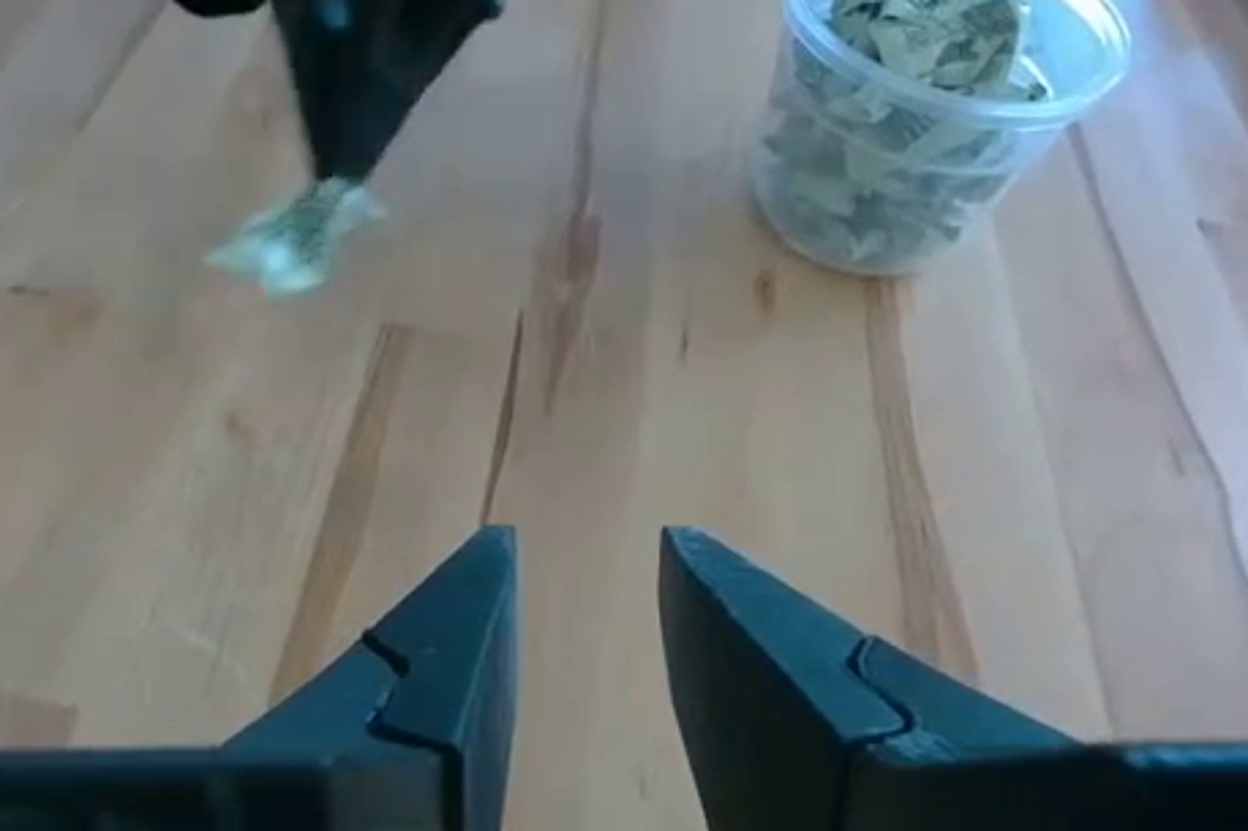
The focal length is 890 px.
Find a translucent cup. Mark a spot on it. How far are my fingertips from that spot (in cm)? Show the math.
Where the fingertips would meet: at (608, 574), depth ≈ 10.9 cm
Translucent cup: at (889, 159), depth ≈ 27.0 cm
Ahead = object depth - fingertip depth = 27.0 - 10.9 = 16.1 cm
Right of the fingertips ≈ 10.2 cm
Down from the fingertips ≈ -9.9 cm
Straight-line distance = √(ahead² + right² + down²) = √(16.1² + 10.2² + (-9.9)²) = 21.5 cm
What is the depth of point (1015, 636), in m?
0.245
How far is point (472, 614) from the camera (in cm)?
8.0
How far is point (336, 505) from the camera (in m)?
0.250
